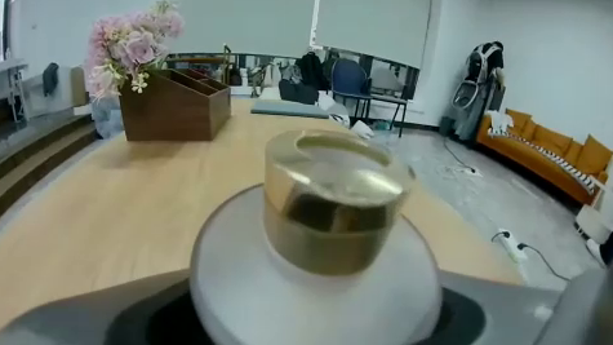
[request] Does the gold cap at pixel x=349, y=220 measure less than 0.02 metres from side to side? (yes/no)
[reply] no
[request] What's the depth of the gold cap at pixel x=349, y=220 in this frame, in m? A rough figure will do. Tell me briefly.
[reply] About 0.06 metres.
